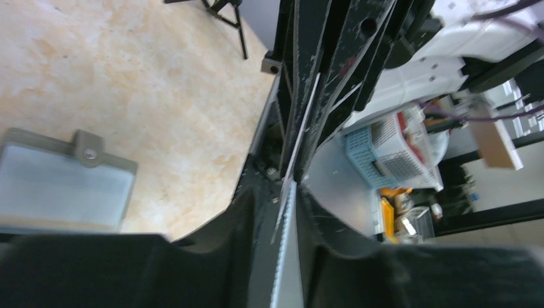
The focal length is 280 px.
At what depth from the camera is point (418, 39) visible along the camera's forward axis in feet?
0.910

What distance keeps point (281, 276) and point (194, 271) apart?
429 mm

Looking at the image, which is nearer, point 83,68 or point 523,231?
point 83,68

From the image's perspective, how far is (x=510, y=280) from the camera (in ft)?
0.101

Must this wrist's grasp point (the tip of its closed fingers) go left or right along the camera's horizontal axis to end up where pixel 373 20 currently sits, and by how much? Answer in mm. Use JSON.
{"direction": "right", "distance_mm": 46}

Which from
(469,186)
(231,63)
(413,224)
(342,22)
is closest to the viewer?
(342,22)

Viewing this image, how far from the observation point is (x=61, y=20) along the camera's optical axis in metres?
0.303

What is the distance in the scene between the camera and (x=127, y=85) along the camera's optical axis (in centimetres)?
34.0

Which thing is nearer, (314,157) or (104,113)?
(104,113)

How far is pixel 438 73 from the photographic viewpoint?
415 mm

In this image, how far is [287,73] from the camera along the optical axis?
0.165m

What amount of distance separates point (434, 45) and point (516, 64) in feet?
0.529

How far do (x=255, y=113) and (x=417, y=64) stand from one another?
0.292 metres

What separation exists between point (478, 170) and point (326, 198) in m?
5.870

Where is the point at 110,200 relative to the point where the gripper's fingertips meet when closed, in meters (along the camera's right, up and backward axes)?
(-0.156, -0.024, -0.108)

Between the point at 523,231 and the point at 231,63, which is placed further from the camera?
the point at 523,231

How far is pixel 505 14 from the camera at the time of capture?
12.78 inches

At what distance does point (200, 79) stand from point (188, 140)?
12.1cm

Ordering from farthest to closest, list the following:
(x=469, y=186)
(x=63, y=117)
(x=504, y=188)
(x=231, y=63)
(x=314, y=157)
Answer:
1. (x=469, y=186)
2. (x=504, y=188)
3. (x=314, y=157)
4. (x=231, y=63)
5. (x=63, y=117)

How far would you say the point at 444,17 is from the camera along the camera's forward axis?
29.1 centimetres

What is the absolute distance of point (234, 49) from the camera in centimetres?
56.8

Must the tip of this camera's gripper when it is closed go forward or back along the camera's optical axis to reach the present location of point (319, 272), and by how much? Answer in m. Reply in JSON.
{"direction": "back", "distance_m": 0.078}

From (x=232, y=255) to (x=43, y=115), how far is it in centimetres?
28.8

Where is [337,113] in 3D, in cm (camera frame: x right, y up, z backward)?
(3.9, 2.6, -17.8)

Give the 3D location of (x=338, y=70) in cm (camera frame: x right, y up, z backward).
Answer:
(3.0, 4.0, -13.3)

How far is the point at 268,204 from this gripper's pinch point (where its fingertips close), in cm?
32.7

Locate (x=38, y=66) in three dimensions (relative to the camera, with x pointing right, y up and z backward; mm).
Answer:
(-233, 86, -268)
